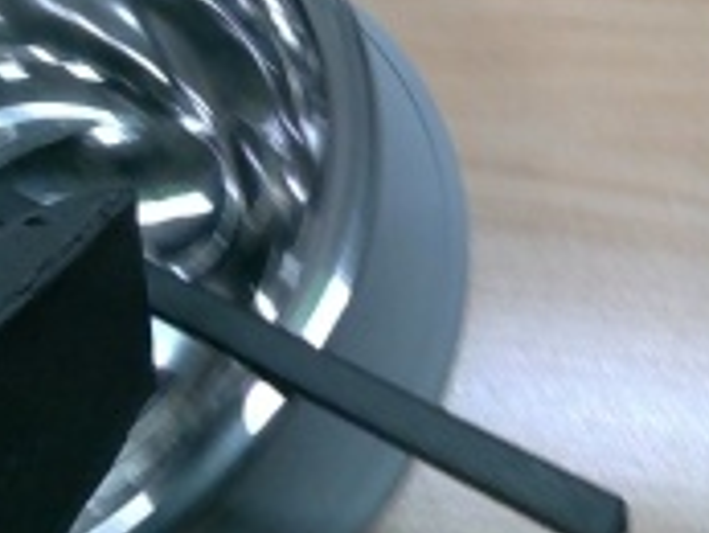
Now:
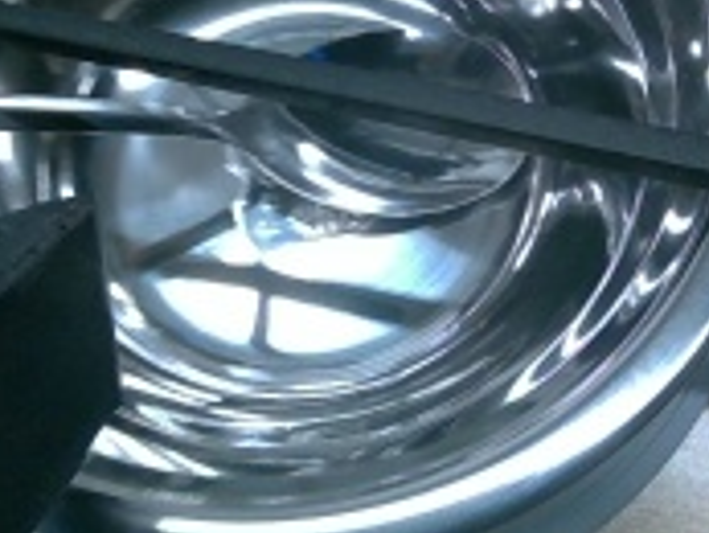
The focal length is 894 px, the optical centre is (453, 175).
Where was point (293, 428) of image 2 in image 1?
out of view
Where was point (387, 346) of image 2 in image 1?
hidden
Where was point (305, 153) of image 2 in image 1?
out of view
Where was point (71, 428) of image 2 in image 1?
on the gripper
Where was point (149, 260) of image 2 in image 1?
out of view
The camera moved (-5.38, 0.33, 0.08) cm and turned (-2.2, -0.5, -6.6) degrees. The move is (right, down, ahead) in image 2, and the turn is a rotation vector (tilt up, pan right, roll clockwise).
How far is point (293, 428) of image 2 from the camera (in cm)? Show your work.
In image 1: out of view, so can't triangulate
Depth by eye ≈ 13.0 cm
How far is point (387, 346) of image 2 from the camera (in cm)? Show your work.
In image 1: hidden, so can't triangulate
Depth by eye ≈ 14.6 cm
